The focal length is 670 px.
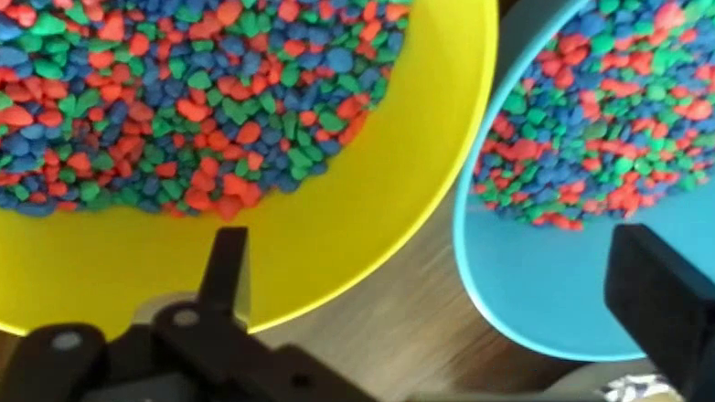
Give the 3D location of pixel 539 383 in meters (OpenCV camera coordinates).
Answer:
(0.102, 0.102, 0.393)

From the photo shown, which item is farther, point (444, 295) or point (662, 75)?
point (444, 295)

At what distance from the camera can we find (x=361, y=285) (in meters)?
0.314

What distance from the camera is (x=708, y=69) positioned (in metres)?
0.274

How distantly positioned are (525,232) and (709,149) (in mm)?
84

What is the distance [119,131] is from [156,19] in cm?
4.3

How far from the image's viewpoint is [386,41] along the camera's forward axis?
0.659 feet

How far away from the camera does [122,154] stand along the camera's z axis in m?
0.221

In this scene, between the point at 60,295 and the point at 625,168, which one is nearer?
the point at 60,295

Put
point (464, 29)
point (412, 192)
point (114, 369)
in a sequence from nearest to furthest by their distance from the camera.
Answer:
point (114, 369), point (464, 29), point (412, 192)

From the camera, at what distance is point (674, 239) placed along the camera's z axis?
29.8 centimetres

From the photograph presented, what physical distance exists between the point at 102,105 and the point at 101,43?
0.083 feet

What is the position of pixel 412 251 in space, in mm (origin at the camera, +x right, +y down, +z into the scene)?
(25, 23, 309)

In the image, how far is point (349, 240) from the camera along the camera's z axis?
0.707 ft

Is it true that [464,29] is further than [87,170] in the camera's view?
No

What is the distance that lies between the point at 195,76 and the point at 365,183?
0.216 ft

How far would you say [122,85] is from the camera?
21.1 centimetres

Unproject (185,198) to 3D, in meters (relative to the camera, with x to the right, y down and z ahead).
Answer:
(-0.060, -0.001, 0.230)

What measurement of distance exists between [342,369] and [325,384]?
26.3 centimetres

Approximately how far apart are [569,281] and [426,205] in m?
0.113

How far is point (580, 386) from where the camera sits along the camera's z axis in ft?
1.228

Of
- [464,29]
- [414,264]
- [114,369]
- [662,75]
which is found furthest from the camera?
[414,264]

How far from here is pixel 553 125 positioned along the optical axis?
0.866 feet
